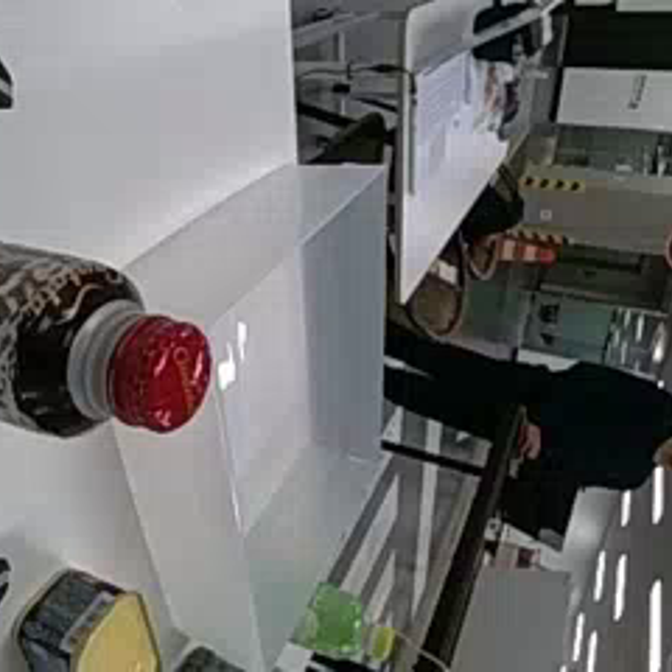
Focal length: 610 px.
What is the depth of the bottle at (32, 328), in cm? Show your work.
Actual span: about 5.9 cm
Opposite edges: (11, 423), (50, 254)
Span in pixels = sqrt((50 - 11)^2 + (423 - 254)^2) = 173 px
Distance = focal length * actual span / span in pixels = 610 * 5.9 / 173 = 20.8 cm
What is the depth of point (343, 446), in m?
0.673
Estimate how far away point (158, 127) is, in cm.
36.8
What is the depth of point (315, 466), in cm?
66.6
